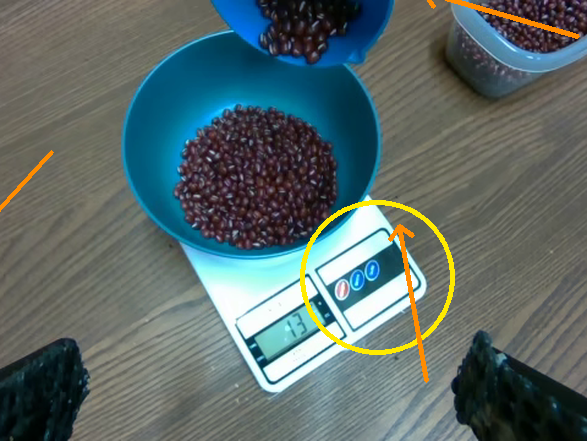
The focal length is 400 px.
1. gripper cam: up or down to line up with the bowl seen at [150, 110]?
up
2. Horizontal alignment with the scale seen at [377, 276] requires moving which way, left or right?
right
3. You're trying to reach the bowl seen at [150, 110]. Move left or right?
left
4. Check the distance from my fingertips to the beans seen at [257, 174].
218 mm
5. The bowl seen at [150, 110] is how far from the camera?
282 mm
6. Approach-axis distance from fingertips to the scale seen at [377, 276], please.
195 mm
